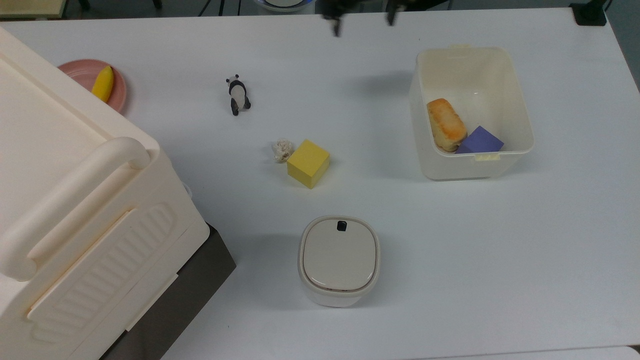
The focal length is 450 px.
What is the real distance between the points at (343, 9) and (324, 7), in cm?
3.3
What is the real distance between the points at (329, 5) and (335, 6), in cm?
3.4
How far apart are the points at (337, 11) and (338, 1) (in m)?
0.02
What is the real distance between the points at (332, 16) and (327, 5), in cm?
2.8
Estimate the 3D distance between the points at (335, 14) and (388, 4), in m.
0.10
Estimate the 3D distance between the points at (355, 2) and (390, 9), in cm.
8.1
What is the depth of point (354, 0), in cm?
64.3
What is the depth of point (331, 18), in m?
0.67
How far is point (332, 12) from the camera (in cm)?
66.3
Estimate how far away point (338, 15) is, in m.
0.66
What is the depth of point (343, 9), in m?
0.66
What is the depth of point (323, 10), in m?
0.65
